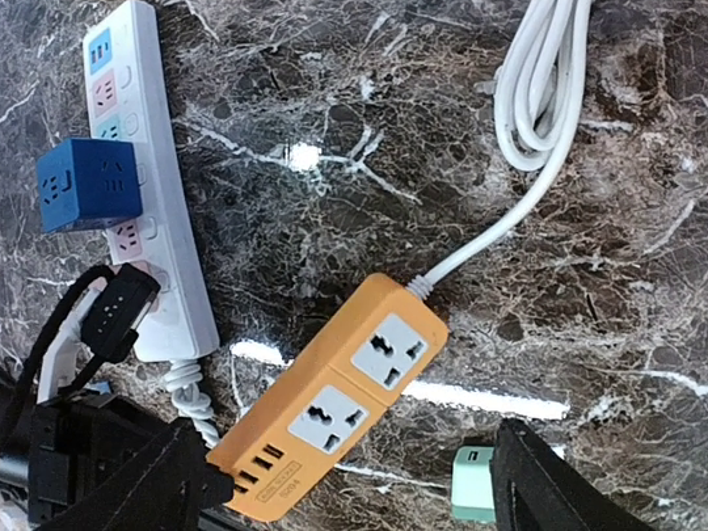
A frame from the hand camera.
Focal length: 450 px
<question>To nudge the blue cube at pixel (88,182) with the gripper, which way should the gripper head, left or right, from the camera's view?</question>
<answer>left</answer>
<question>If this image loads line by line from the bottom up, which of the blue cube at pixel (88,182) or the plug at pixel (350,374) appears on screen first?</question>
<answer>the plug</answer>
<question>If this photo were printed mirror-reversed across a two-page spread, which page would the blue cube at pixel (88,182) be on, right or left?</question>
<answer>right</answer>
